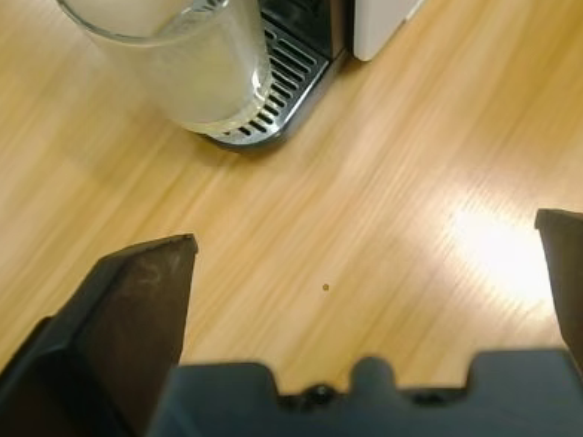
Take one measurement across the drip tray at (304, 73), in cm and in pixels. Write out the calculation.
Physical span ~ 6.4 cm
Edges: (255, 144), (301, 42)
Span in pixels = sqrt((301 - 255)**2 + (144 - 42)**2) = 112 px
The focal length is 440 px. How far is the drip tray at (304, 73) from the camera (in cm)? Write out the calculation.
Depth = focal length * physical span / span in pixels = 440 * 6.4 / 112 = 25.1 cm
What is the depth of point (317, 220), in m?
0.26
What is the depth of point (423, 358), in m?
0.25
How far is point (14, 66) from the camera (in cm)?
26.3
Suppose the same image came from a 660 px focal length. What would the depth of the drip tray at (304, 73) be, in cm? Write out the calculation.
Depth = focal length * physical span / span in pixels = 660 * 6.4 / 112 = 37.7 cm
